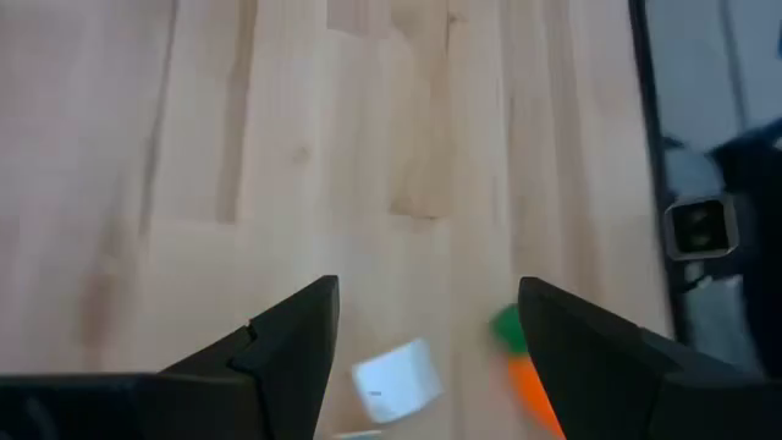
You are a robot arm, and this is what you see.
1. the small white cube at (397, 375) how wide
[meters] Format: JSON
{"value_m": 0.056}
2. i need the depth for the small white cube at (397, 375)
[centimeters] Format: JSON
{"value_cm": 27.0}
